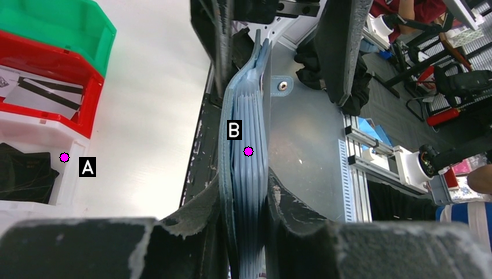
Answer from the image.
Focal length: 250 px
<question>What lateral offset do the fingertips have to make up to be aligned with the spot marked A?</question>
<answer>291 mm to the left</answer>
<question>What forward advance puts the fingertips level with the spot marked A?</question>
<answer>About 151 mm</answer>
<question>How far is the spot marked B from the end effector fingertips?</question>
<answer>About 50 mm</answer>
